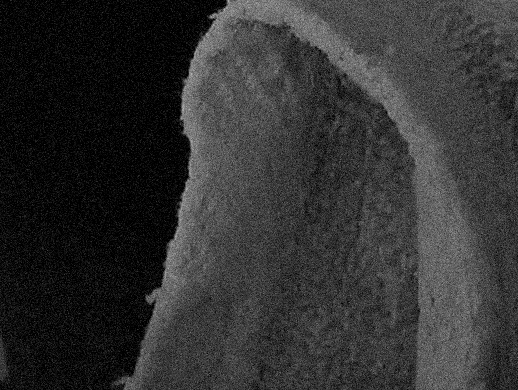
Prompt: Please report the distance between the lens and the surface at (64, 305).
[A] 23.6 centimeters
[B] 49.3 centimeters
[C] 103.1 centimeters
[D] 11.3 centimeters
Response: A

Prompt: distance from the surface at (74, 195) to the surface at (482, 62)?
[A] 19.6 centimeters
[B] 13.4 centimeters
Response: B

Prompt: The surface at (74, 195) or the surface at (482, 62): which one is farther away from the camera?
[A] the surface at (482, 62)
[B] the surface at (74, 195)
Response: B

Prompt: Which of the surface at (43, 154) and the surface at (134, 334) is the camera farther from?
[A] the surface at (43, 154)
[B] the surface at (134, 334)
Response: A

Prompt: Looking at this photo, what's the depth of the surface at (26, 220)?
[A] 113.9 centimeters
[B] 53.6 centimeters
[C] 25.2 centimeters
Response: C

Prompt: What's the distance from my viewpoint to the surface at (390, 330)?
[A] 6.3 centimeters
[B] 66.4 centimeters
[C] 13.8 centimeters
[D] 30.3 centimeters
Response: C

